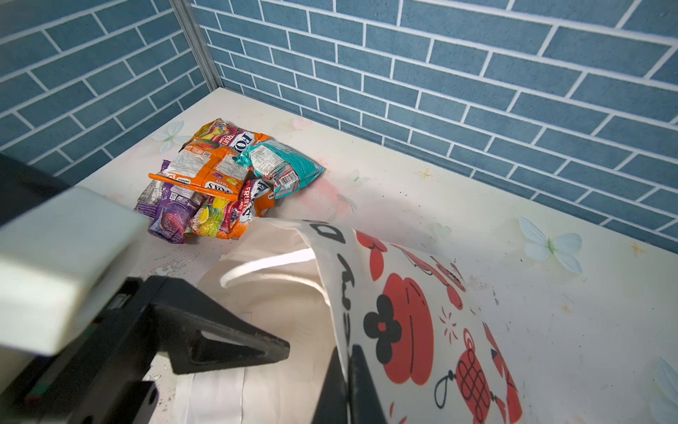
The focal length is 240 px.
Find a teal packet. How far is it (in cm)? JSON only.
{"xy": [279, 164], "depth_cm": 43.5}
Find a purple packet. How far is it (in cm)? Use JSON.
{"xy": [180, 204], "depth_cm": 41.8}
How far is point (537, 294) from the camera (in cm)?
37.9
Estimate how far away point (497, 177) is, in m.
0.50
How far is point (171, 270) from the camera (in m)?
0.41
